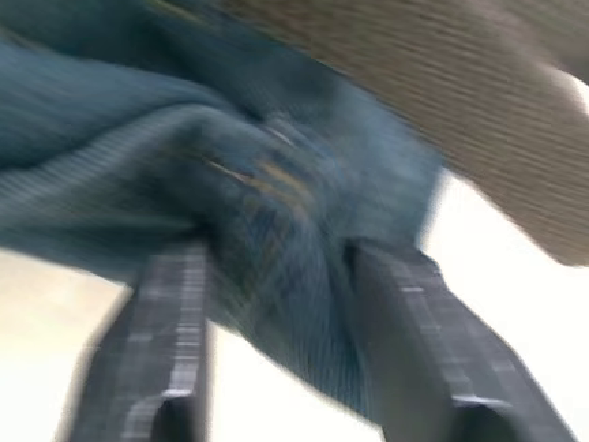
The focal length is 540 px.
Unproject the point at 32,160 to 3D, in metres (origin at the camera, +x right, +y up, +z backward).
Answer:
(-0.039, 0.009, -0.075)

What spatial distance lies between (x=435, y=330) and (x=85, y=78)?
0.061 meters

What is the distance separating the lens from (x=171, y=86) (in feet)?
0.274

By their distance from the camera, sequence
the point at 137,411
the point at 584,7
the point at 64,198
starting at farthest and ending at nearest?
the point at 584,7, the point at 64,198, the point at 137,411

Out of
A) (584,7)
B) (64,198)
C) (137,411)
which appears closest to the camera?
(137,411)

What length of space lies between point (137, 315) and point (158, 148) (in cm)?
2.8

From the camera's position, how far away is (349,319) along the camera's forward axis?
9.8 cm

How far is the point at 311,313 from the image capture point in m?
0.094

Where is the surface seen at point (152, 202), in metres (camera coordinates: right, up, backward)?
(-0.024, 0.003, -0.087)

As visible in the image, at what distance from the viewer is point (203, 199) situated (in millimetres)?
88

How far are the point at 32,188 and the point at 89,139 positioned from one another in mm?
11

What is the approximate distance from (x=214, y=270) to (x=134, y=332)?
2.1cm

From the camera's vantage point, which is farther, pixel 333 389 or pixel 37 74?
pixel 333 389

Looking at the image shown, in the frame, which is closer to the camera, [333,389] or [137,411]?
[137,411]

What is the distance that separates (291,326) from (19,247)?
0.156ft

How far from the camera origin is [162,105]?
8.3cm

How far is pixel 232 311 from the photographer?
96mm

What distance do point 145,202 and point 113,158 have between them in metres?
0.011

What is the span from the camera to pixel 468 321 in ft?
0.236

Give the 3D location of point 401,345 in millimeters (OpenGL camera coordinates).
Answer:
(14, -16, -72)

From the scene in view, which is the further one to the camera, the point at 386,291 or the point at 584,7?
the point at 584,7

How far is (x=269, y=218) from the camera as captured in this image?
0.088 m

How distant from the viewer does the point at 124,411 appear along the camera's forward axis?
56 millimetres
